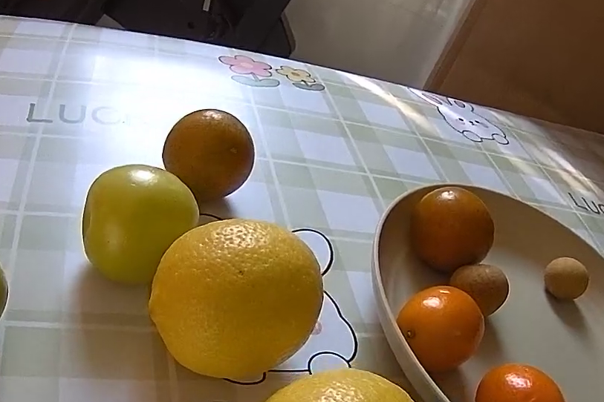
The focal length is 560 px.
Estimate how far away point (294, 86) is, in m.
0.391
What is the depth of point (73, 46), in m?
0.330
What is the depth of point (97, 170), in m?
0.254
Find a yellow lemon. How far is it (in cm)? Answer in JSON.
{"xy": [238, 288], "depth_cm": 17.2}
